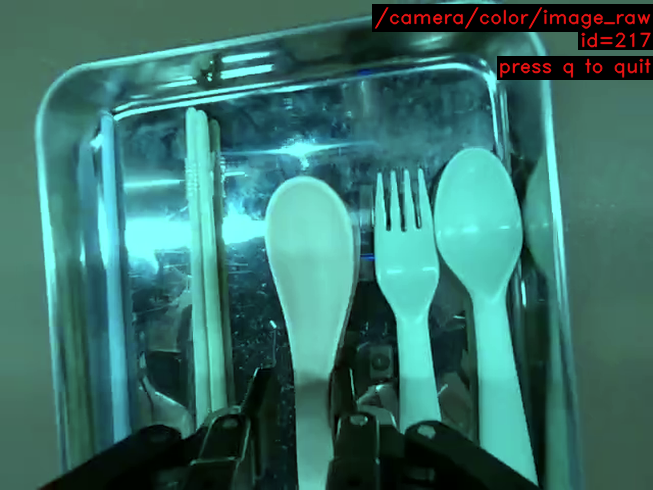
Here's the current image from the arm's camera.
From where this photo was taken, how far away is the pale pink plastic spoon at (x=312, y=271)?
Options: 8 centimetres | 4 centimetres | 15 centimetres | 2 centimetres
15 centimetres
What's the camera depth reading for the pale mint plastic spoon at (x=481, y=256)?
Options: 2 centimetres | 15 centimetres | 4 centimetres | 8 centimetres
15 centimetres
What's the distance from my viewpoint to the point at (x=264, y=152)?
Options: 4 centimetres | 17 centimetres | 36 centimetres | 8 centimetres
17 centimetres
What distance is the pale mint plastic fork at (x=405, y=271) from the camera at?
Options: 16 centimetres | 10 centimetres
16 centimetres
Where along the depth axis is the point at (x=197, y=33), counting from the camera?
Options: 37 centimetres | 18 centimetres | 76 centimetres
18 centimetres
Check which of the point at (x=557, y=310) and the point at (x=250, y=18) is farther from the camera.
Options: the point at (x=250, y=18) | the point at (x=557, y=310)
the point at (x=250, y=18)
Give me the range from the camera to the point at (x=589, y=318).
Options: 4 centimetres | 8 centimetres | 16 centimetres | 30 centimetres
16 centimetres
